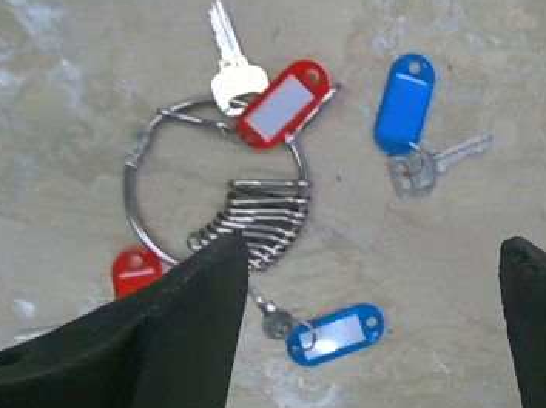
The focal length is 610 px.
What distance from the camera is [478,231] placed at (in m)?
0.293

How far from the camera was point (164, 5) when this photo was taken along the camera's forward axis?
0.281m

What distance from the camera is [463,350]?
30.1cm

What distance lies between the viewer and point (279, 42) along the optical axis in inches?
11.11

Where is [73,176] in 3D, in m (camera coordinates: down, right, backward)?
(-0.013, -0.089, -0.291)

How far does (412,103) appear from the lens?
11.03 inches

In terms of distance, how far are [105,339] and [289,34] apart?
0.718 ft

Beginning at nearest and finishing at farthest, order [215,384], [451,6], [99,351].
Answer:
[99,351]
[215,384]
[451,6]

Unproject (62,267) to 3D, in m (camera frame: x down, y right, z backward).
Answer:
(0.029, -0.095, -0.297)

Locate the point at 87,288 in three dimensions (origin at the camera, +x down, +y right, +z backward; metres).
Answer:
(0.039, -0.085, -0.298)

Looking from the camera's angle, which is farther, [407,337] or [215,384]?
[407,337]

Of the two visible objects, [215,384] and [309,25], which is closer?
[215,384]

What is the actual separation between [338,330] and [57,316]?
0.131 metres

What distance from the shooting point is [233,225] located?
0.287 metres

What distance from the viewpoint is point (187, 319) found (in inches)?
4.32

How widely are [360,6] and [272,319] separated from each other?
15.5cm

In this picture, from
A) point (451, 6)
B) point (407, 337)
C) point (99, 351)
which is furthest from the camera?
point (407, 337)

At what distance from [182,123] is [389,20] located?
0.108 meters

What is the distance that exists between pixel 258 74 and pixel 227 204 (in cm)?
6.1

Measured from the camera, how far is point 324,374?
0.995 feet

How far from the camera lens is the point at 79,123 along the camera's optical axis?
288mm

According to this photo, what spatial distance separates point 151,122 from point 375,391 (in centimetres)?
17.0
